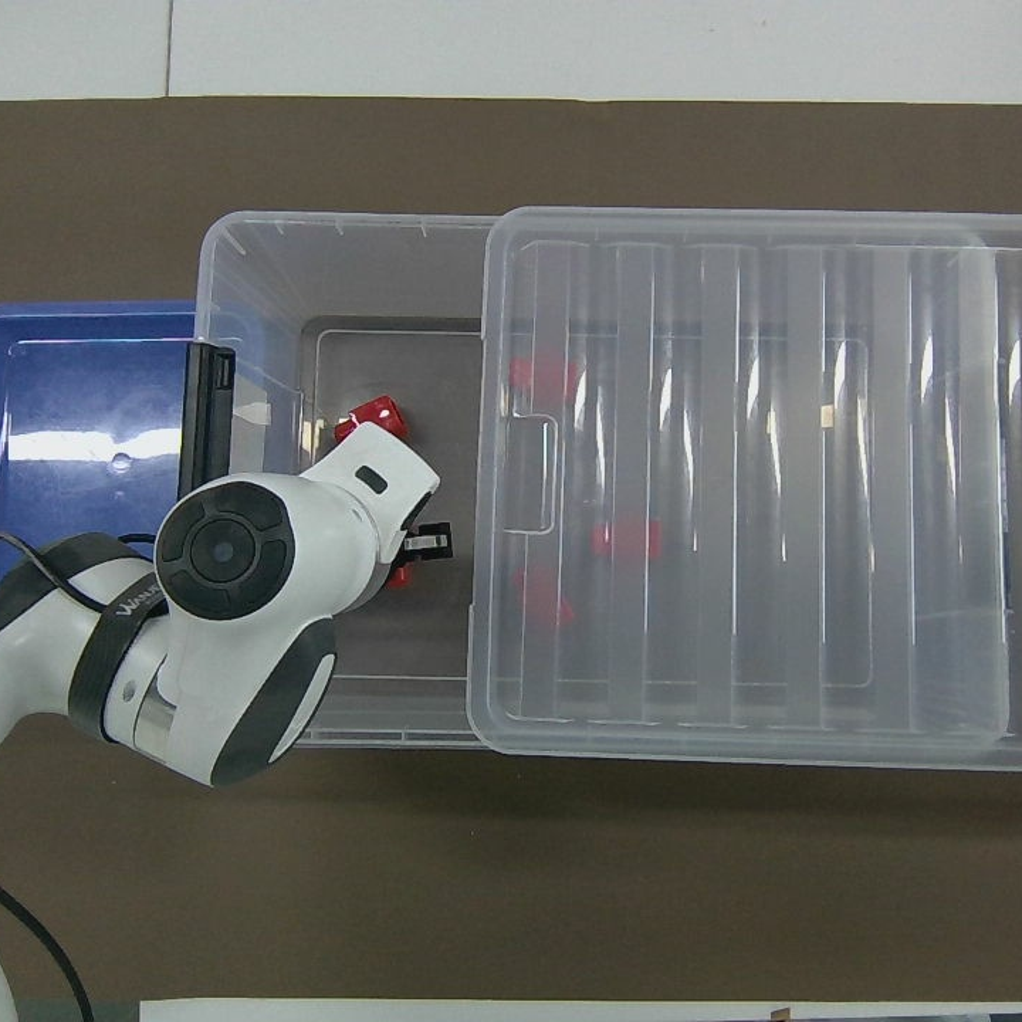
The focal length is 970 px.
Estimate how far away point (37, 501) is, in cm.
85.0
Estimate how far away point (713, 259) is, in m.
0.70
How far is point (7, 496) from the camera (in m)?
0.85
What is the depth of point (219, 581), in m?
0.48
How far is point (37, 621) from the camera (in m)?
0.51
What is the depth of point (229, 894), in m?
0.82
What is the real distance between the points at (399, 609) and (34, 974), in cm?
42.4
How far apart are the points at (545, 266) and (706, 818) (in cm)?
47.6
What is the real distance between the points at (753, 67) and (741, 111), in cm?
5.2
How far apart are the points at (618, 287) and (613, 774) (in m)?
0.41
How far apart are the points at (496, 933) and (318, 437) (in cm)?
45.1
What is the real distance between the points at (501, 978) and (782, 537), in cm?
44.6
